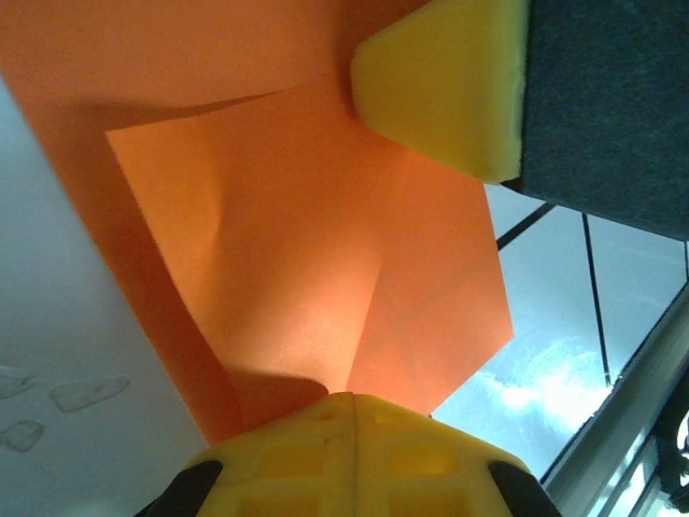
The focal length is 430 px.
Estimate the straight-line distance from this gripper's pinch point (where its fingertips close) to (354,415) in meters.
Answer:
0.02

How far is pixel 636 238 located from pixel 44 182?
221 mm

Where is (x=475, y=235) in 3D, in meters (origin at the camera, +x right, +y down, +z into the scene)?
(0.039, -0.008, 0.125)

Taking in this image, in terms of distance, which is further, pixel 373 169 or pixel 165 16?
pixel 373 169

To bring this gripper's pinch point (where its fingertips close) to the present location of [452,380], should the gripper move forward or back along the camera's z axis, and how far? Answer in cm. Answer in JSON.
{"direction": "forward", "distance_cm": 3.2}

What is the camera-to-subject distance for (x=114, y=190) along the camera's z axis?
0.07 meters

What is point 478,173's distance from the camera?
76 millimetres

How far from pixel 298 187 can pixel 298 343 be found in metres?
0.03

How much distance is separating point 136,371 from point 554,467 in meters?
0.17

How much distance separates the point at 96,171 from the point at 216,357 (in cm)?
3.8

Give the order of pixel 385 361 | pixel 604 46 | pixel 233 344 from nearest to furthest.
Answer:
pixel 604 46
pixel 233 344
pixel 385 361

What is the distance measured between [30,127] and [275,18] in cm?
4.8

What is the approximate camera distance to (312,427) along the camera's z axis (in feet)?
0.24

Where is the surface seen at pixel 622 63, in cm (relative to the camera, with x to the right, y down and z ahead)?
(4.1, -2.9, 6.1)

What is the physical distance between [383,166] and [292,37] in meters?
0.03

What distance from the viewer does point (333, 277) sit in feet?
0.31

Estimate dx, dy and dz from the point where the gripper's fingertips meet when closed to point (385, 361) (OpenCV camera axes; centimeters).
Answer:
(1.0, -0.9, 1.5)

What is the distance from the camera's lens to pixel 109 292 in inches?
2.82

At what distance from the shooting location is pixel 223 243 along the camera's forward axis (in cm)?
7.9

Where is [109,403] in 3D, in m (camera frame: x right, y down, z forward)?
(-0.041, 0.025, 0.073)

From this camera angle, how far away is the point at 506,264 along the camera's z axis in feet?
0.45

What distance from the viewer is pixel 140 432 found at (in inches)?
3.02

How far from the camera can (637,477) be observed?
0.727 feet

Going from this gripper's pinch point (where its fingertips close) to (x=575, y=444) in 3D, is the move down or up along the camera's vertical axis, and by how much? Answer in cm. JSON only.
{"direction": "down", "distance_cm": 4.3}

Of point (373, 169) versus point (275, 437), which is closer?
point (275, 437)

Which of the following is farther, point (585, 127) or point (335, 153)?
point (335, 153)

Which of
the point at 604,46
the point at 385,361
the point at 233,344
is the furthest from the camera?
the point at 385,361
